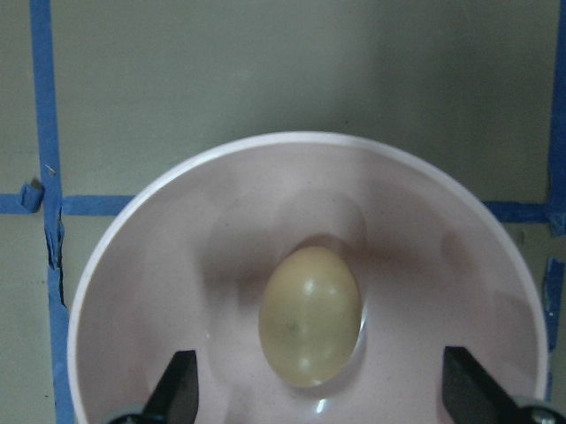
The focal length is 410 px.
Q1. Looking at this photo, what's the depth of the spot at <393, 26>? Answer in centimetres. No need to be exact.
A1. 18 cm.

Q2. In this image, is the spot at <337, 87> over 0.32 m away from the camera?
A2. No

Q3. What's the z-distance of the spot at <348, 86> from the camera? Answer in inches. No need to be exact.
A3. 7 in from the camera.

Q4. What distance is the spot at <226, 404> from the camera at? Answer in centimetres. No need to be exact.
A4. 18 cm.

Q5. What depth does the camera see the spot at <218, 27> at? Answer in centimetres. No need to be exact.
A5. About 18 cm from the camera.

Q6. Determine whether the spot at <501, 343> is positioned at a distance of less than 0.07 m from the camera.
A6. No

